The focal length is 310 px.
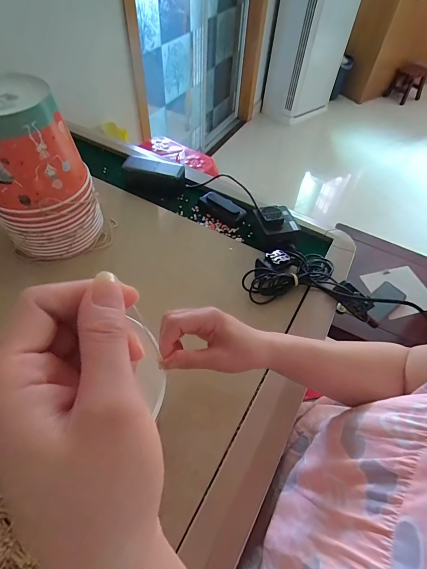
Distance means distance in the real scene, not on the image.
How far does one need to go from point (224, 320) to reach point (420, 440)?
0.19 metres

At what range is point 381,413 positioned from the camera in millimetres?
308

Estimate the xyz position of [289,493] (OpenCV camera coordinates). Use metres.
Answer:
(0.090, 0.247, 0.367)

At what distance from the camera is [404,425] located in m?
0.28

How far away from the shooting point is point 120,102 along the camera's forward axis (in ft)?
4.69

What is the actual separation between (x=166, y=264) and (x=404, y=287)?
0.79 metres

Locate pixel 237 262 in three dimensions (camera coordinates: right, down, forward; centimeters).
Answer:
(4.4, -4.1, 58.7)

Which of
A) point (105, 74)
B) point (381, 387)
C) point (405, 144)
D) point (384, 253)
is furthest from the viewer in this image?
point (405, 144)

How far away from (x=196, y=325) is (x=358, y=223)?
2667mm

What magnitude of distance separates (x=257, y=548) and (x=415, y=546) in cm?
22.2

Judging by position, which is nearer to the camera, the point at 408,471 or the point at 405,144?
the point at 408,471

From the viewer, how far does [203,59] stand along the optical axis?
1.92m

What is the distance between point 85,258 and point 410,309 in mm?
944

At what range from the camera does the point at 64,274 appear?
542 mm

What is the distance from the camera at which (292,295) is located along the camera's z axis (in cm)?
52.0

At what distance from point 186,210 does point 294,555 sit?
0.58 meters

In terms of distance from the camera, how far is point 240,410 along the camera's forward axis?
0.42 metres

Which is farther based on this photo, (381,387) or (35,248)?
(35,248)

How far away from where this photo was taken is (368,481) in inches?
11.09

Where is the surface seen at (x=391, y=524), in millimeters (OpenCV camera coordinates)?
(135, 181, 235)

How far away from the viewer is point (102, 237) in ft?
1.94

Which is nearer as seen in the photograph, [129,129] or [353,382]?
[353,382]

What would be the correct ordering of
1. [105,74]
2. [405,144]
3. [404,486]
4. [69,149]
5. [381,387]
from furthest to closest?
[405,144] > [105,74] > [69,149] > [381,387] > [404,486]
